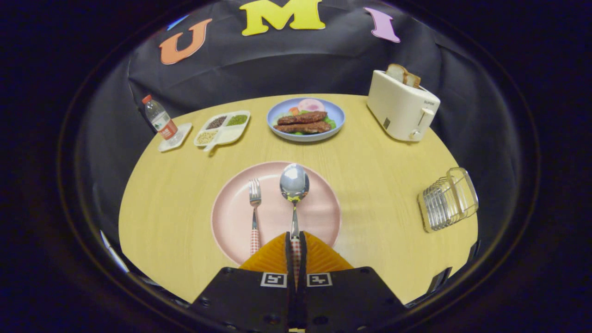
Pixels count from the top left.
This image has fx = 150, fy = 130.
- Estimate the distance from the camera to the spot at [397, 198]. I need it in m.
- It's 0.242 metres away.
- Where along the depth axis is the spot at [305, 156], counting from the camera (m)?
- It's about 0.312 metres away.
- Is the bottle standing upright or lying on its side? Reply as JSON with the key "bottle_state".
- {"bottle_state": "upright"}
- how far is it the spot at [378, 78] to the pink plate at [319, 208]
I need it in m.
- About 0.417 metres apart.
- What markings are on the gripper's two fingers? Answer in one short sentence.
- Each finger has a black-and-white square marker on it.
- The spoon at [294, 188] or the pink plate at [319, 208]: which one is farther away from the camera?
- Looks like the pink plate.
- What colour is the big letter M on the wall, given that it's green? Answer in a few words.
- It's yellow, not green.
